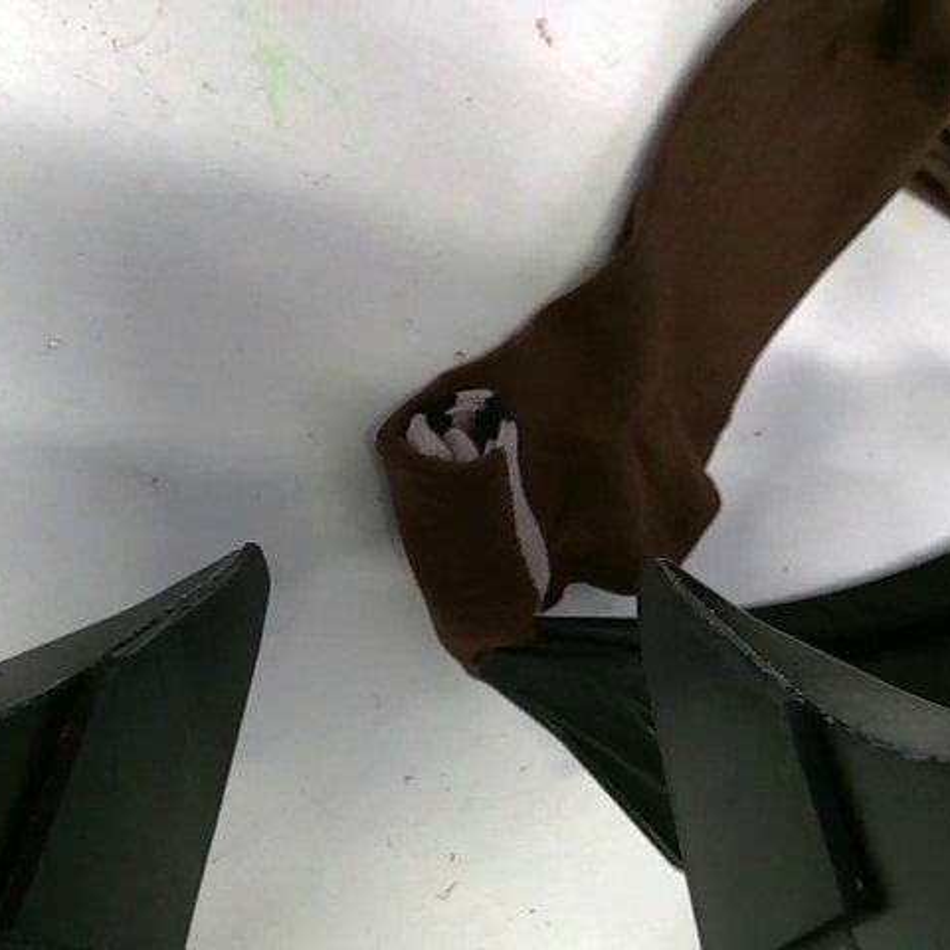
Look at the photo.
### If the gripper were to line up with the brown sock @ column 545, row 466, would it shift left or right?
right

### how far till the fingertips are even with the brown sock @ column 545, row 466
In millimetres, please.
54

